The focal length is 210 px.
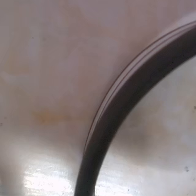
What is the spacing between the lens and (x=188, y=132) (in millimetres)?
114

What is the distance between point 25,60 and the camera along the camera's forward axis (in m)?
0.09

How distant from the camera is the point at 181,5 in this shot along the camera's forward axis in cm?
9.8

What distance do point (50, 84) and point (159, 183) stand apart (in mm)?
81

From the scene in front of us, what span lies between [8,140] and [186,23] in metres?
0.10

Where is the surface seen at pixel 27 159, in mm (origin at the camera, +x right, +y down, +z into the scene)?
(-36, 29, 101)

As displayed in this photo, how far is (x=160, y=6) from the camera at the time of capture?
9.6 centimetres

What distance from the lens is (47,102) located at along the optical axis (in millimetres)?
96

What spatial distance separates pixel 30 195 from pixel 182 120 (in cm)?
8.9

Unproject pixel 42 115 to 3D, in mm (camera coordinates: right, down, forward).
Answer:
(-26, 8, 97)

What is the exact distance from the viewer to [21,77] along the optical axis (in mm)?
92

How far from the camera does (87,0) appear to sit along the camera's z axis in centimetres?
9.0

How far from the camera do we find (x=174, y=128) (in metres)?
0.11

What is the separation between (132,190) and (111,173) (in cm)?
1.7

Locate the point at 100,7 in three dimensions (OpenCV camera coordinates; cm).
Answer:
(0.1, -3.6, 9.2)

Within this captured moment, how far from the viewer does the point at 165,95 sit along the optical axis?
106 millimetres

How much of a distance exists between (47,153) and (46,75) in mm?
37

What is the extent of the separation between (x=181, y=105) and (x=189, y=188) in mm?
50
